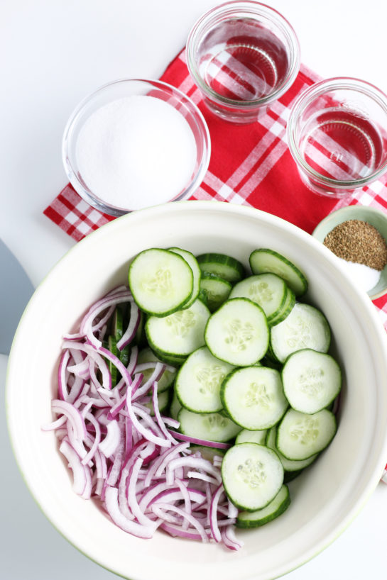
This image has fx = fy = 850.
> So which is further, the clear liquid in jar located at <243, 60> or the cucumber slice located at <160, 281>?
The clear liquid in jar.
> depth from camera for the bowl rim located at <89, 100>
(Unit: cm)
64.7 cm.
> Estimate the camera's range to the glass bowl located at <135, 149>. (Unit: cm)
63.7 cm.
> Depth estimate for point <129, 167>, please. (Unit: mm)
635 mm.
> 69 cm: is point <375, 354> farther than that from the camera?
Nope.
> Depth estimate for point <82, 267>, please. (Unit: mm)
544 mm.
